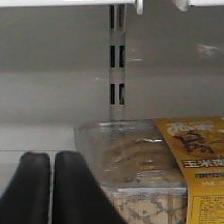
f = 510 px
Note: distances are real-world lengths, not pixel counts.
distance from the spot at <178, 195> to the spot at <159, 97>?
about 0.206 meters

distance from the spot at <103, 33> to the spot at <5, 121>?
about 0.170 meters

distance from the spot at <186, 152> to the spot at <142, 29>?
about 0.176 meters

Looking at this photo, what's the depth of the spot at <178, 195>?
about 0.451 meters

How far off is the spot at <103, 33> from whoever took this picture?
about 0.607 meters

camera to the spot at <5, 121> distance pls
about 0.651 meters

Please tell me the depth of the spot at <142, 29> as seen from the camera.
about 0.606 meters

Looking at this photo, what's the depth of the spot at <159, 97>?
about 0.638 meters

